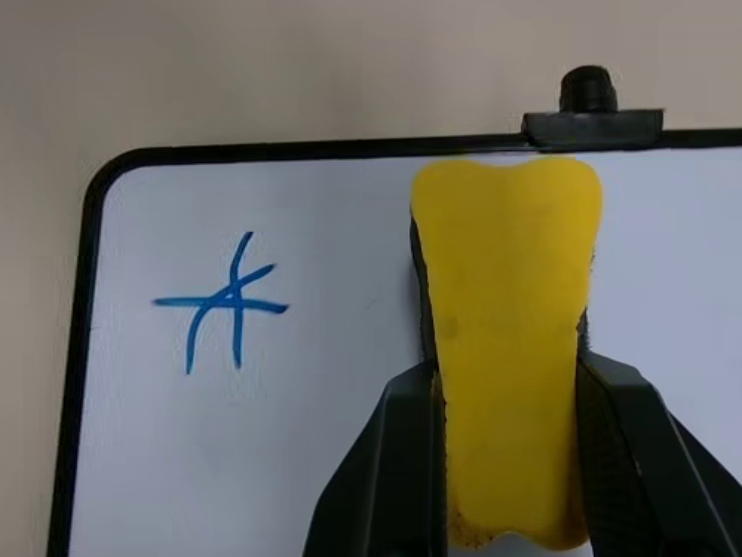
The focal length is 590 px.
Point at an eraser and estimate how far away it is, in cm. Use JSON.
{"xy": [505, 327], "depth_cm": 9.3}
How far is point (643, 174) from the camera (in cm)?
13.2
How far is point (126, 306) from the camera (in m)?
0.124
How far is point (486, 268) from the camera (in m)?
0.096
